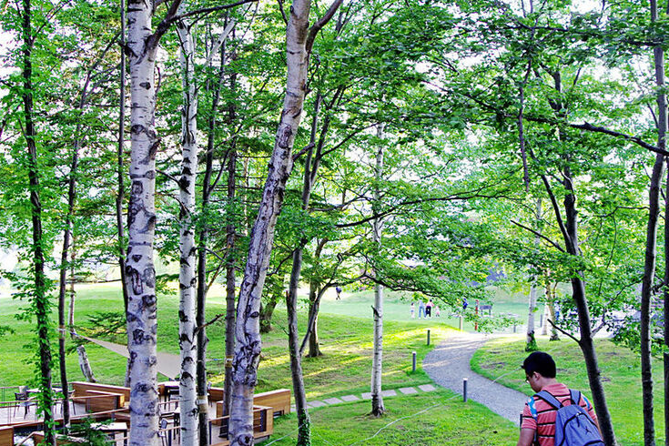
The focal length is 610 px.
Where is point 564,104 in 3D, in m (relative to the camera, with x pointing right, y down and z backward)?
(3.66, -1.88, -9.71)

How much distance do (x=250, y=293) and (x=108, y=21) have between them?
1110 cm

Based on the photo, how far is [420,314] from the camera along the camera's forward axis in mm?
47919

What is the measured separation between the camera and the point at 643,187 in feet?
36.1

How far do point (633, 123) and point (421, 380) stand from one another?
14.2 metres

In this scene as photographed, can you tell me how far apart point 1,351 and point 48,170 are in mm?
23352

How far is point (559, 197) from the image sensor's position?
1138cm

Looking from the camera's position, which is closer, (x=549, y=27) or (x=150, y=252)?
(x=150, y=252)

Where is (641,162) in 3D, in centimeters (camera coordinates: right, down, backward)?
(552, -108, -1095)

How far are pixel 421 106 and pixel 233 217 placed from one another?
4.04 metres

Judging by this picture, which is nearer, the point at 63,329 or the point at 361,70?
the point at 361,70

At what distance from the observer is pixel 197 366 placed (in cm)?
1152

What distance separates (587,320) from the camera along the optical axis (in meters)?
10.8

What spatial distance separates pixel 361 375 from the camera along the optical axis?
25.1 meters

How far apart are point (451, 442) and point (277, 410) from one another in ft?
19.7

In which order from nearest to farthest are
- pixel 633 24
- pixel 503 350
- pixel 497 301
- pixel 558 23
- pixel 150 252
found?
1. pixel 150 252
2. pixel 633 24
3. pixel 558 23
4. pixel 503 350
5. pixel 497 301

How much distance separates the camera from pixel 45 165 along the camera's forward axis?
1182 cm

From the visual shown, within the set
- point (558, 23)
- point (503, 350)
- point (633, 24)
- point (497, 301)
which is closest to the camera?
point (633, 24)

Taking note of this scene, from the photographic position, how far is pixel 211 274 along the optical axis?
16246 millimetres

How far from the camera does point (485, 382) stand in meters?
23.3

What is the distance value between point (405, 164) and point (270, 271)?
234 inches

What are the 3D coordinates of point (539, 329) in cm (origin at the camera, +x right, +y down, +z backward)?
(1452, 754, -4267)

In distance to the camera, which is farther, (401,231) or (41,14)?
(401,231)
